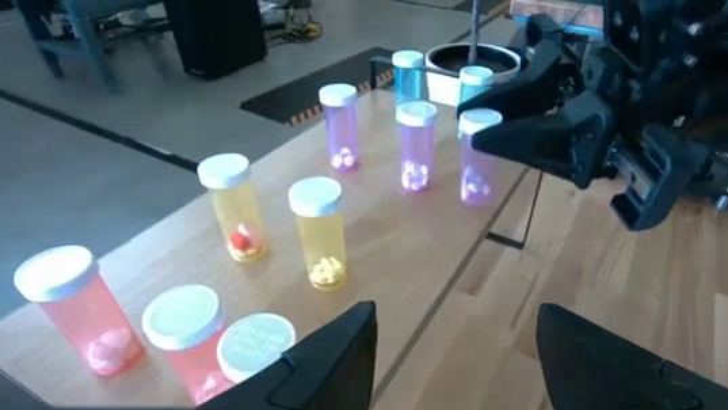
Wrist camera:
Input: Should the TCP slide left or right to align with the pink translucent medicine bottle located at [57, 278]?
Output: left
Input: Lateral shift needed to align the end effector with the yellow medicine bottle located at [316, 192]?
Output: left: 6.5 centimetres
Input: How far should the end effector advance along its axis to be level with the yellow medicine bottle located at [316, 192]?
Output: 12.0 centimetres
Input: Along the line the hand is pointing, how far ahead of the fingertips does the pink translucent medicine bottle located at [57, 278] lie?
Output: 6.0 centimetres
